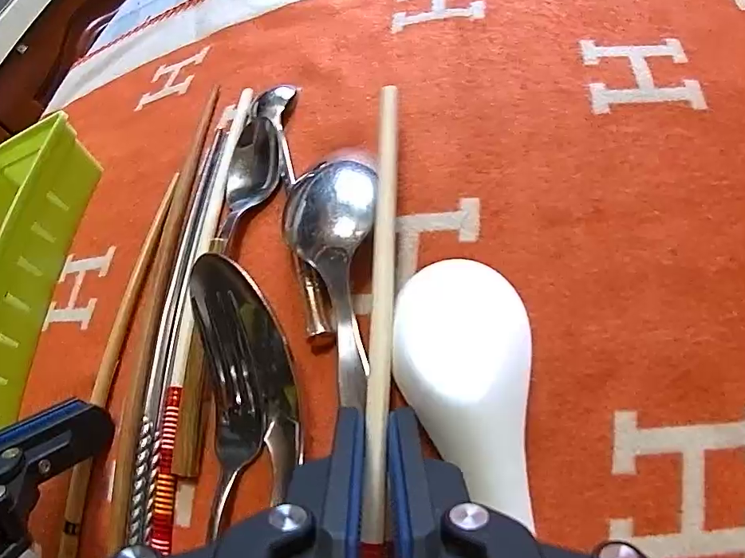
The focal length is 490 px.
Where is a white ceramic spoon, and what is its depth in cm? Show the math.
Position in the image: (468, 350)
Endpoints: (404, 396), (529, 394)
Span in the image = √((529 − 404)² + (396 − 394)²) = 125 px
Real span ≈ 3.2 cm
Distance = focal length × real span ÷ span in the image = 490 × 3.2 ÷ 125 = 12.5 cm
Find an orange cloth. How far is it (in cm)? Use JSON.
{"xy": [691, 190], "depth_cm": 13.0}
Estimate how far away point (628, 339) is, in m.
0.121
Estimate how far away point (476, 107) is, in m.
0.174
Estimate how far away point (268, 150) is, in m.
0.192
